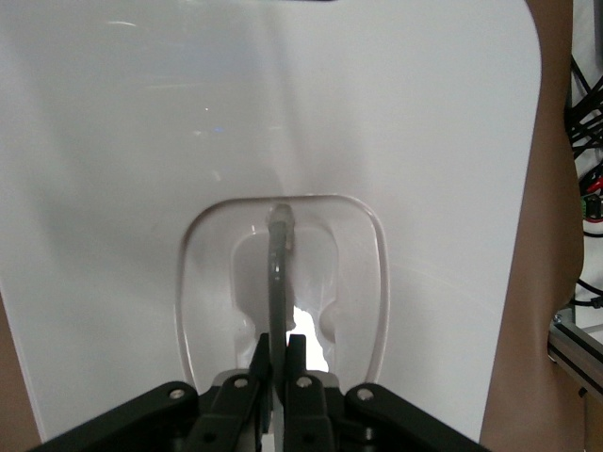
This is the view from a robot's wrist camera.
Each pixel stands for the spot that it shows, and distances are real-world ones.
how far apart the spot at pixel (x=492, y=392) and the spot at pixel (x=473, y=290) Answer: About 43.2cm.
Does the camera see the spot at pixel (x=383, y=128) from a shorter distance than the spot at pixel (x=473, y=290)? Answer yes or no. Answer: yes
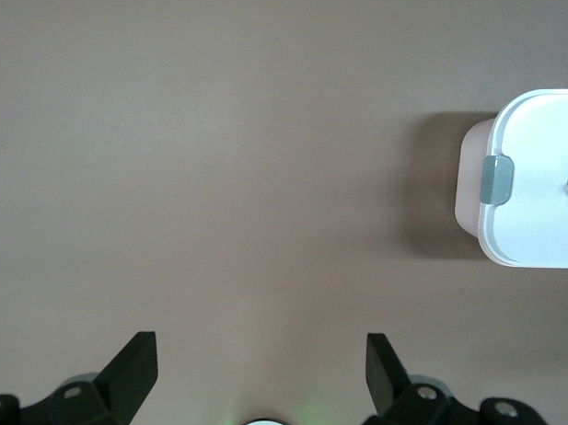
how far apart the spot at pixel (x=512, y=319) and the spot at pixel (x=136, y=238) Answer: About 71.8cm.
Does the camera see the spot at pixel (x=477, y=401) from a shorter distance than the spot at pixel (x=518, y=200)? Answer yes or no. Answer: no
